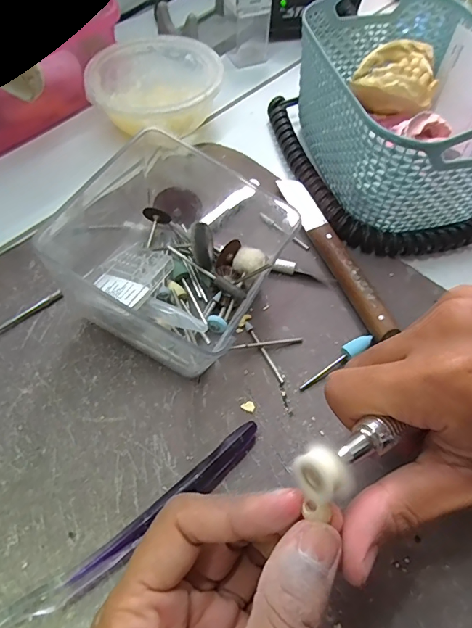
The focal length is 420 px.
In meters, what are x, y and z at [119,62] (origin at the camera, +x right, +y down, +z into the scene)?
(-0.091, -0.196, 0.325)

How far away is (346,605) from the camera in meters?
0.177

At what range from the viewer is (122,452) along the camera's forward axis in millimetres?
207

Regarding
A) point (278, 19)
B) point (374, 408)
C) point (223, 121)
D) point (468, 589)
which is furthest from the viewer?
point (278, 19)

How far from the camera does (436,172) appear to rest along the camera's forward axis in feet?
0.762

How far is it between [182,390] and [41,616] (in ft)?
0.364

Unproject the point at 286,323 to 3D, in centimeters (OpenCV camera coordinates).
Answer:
(3.0, 0.5, 25.0)

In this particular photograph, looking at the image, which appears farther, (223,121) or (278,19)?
(278,19)

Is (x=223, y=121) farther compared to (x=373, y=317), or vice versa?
(x=223, y=121)

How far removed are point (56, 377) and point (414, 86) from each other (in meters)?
0.304

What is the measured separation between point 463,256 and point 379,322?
0.324 feet

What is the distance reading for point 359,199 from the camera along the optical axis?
0.872 ft

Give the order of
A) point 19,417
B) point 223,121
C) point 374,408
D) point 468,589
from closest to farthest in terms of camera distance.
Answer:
point 374,408, point 468,589, point 19,417, point 223,121

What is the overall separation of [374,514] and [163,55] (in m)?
0.346

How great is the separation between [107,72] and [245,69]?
0.138m

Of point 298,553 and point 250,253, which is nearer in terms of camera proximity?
point 298,553

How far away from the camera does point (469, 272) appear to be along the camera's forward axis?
27.8cm

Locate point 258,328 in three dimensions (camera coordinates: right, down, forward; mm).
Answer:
(13, 9, 248)

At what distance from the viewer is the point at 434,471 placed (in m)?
0.152

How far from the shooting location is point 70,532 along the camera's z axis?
0.188 metres

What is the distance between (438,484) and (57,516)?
0.163 m

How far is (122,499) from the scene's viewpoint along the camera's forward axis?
0.644 ft

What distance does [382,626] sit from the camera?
17.3 cm
